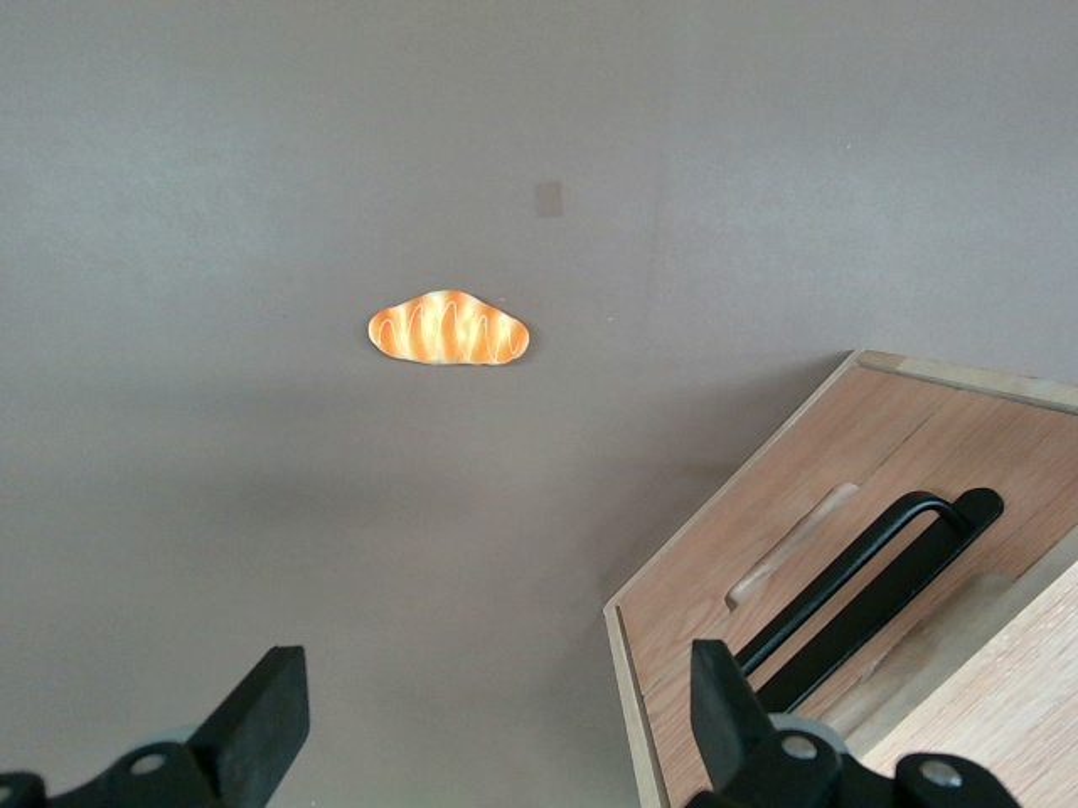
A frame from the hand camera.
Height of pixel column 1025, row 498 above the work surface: 0.28 metres
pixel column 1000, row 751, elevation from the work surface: 0.32 metres
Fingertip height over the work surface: 0.43 metres
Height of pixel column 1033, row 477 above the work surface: 0.27 metres
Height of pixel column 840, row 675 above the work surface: 0.27 metres
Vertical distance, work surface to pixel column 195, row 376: 0.00 metres
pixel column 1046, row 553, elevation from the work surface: 0.31 metres
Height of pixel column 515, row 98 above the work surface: 0.00 metres
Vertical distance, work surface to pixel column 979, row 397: 0.20 metres
